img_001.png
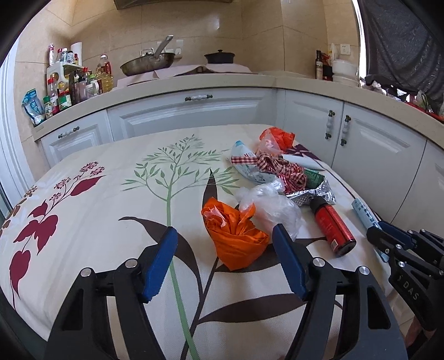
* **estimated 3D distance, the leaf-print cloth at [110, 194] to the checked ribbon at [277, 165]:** 243mm
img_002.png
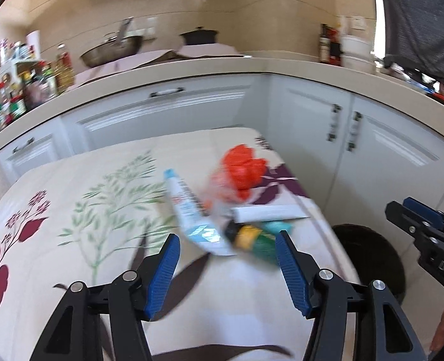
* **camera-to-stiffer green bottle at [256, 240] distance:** 169mm
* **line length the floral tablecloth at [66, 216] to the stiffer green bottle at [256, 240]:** 284mm
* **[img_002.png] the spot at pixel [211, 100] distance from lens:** 687mm
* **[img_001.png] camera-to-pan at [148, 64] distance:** 621mm
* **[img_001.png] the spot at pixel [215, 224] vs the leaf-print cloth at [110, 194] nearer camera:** The spot at pixel [215, 224]
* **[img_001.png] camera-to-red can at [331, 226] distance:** 135mm
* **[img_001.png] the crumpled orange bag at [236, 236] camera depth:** 115mm
